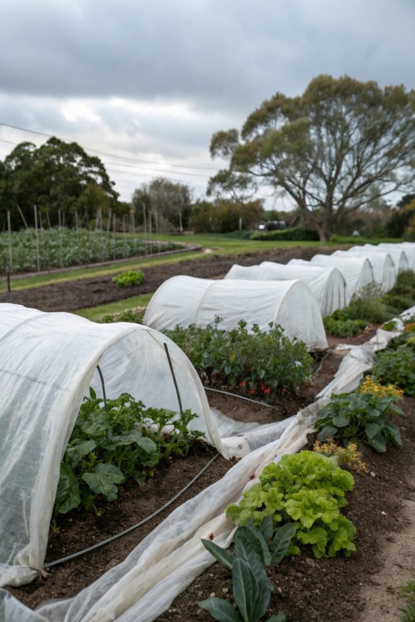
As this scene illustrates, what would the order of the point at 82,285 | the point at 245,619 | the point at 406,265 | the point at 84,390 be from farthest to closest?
1. the point at 406,265
2. the point at 82,285
3. the point at 84,390
4. the point at 245,619

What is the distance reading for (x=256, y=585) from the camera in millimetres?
2895

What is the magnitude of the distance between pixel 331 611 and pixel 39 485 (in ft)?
6.47

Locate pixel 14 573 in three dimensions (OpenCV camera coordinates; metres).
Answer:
(-1.22, 1.65, 3.34)

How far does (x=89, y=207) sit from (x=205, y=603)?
127ft

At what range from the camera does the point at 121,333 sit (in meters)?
4.14

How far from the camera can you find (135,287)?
1622 cm

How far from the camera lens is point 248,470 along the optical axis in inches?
189

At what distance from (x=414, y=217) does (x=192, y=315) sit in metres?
36.7

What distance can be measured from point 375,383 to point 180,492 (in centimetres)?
299

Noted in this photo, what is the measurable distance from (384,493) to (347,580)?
4.80ft

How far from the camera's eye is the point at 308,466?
421 centimetres

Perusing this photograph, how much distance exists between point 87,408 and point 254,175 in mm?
34945

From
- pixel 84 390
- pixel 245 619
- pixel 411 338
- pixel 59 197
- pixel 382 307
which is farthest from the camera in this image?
pixel 59 197

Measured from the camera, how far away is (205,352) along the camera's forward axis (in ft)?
25.2

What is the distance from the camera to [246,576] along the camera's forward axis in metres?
2.90

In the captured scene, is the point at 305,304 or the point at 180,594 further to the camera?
the point at 305,304

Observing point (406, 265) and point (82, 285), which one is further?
point (406, 265)

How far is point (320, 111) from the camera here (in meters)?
35.8

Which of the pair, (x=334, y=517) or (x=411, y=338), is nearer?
(x=334, y=517)

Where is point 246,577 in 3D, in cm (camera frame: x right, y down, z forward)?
(21, 146, 289)

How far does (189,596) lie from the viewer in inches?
127

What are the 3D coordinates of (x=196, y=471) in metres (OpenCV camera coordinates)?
(-0.10, 1.49, 4.90)
